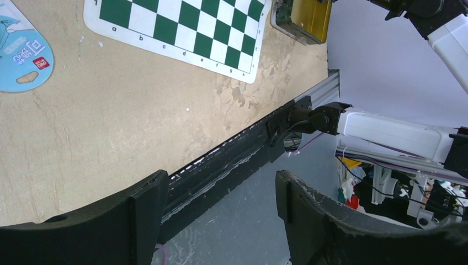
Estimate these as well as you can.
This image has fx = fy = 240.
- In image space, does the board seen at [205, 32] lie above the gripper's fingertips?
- yes
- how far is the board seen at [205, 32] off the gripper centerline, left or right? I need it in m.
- 0.049 m left
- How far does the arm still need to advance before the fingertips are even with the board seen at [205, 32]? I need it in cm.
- roughly 34.0 cm
